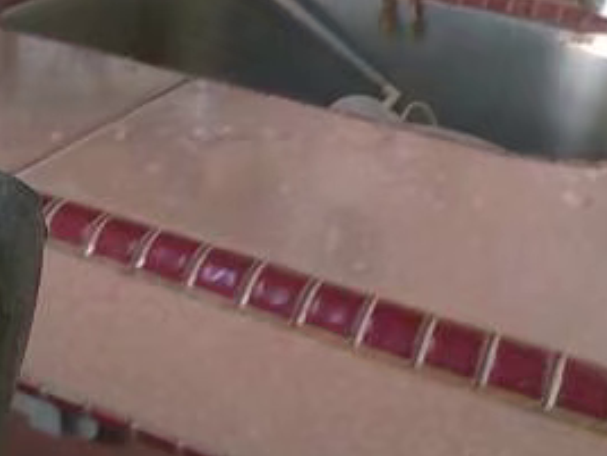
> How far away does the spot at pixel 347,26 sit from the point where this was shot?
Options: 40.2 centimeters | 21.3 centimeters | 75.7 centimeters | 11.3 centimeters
75.7 centimeters
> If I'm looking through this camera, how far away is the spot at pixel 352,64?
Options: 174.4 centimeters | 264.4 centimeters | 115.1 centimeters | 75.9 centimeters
75.9 centimeters
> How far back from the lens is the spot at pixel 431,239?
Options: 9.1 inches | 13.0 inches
13.0 inches
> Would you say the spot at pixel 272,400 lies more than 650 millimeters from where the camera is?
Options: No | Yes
No
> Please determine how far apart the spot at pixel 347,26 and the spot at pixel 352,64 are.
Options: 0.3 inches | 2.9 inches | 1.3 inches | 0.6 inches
1.3 inches
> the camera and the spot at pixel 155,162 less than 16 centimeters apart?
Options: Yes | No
No
